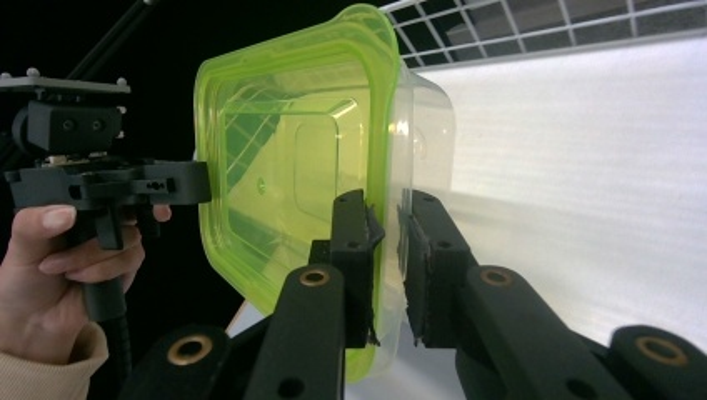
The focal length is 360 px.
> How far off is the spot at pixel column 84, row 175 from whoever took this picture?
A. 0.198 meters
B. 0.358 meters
A. 0.198 meters
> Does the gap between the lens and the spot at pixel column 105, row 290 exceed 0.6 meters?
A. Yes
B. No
B. No
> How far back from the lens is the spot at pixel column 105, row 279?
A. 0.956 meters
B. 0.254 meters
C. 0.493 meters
B. 0.254 meters
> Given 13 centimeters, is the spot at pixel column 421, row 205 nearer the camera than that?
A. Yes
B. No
A. Yes
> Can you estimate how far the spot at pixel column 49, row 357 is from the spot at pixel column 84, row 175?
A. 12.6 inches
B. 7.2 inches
B. 7.2 inches
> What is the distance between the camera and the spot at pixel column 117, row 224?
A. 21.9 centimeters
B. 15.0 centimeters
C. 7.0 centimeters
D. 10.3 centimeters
A. 21.9 centimeters
